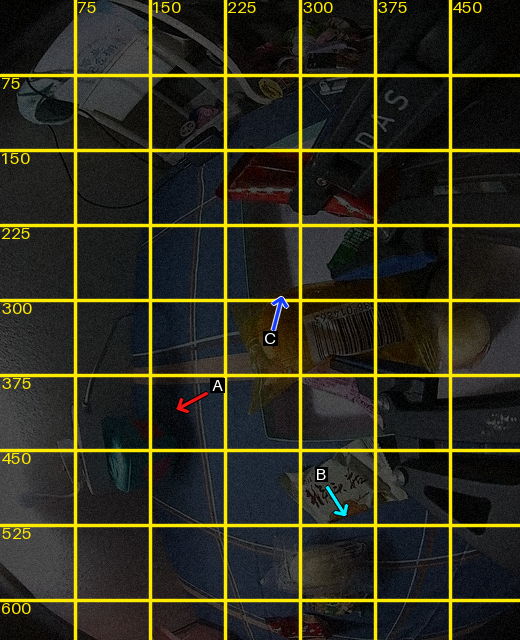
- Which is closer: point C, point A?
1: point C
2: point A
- 1
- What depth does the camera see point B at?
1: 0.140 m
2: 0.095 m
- 1
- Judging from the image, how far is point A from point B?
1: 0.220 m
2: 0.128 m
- 1
